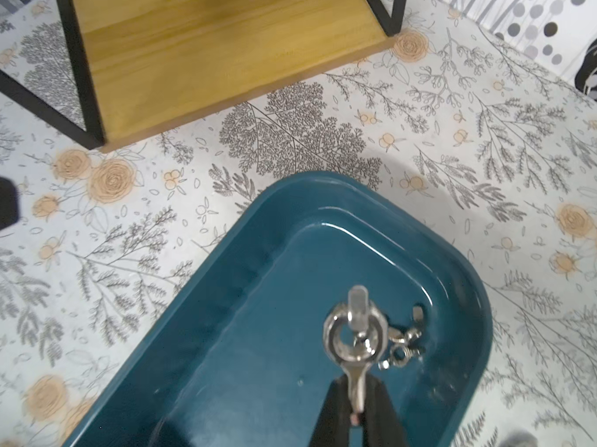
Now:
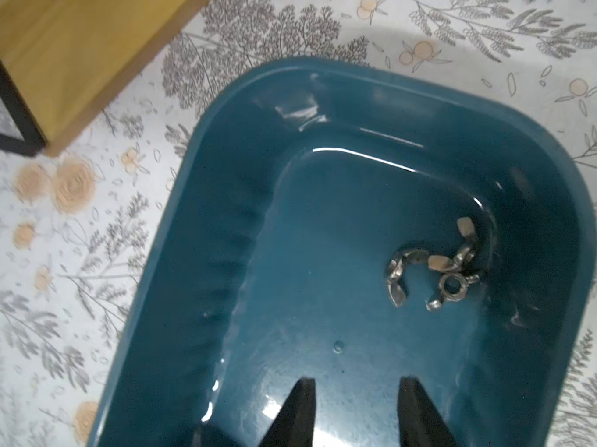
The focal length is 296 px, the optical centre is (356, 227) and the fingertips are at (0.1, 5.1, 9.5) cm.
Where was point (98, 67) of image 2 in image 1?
[173, 103]
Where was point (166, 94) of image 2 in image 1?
[220, 141]
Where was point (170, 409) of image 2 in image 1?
[148, 400]
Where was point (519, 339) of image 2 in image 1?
[435, 407]
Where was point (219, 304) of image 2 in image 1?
[217, 320]
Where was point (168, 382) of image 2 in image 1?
[159, 373]
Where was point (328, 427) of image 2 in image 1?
out of view
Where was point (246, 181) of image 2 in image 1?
[273, 233]
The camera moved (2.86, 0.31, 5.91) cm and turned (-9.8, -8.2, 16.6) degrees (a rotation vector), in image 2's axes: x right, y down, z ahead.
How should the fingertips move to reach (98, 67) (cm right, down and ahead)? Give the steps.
In image 1: (173, 103)
Lens distortion: small
With the camera's turn undone = (173, 103) rotated by (9.8, 8.2, -16.6) degrees = (183, 106)
Shift in x = 183 - 98 = 85 px
Pixels from centre = 183 - 356 = -173 px
Depth = (focal length * move right - pixels from centre * move ahead) / shift = (296 * 2.86 - (-173) * 5.91) / 85 = (846.56 - (-1022.43)) / 85 = 1868.99 / 85 = 22.0 cm
Right of the camera ≈ -19.2 cm
Down from the camera ≈ -11.1 cm
From the fingertips = (right, down, depth) - fingertips = (-19.2, -11.1, 22.0) - (0.1, 5.1, 9.5) = (-19.3, -16.2, 12.5) cm
Between the fingers? no
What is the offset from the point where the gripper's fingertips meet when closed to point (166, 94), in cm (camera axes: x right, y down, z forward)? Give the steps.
In image 1: (220, 141)
Lens distortion: small
With the camera's turn undone = (220, 141) rotated by (9.8, 8.2, -16.6) degrees = (237, 128)
Shift in x = 237 - 166 = 71 px
Pixels from centre = 237 - 356 = -119 px
Depth = (focal length * move right - pixels from centre * move ahead) / shift = (296 * 2.86 - (-119) * 5.91) / 71 = (846.56 - (-703.29)) / 71 = 1549.85 / 71 = 21.8 cm
Right of the camera ≈ -14.0 cm
Down from the camera ≈ -9.1 cm
From the fingertips = (right, down, depth) - fingertips = (-14.0, -9.1, 21.8) - (0.1, 5.1, 9.5) = (-14.1, -14.2, 12.3) cm
Between the fingers? no
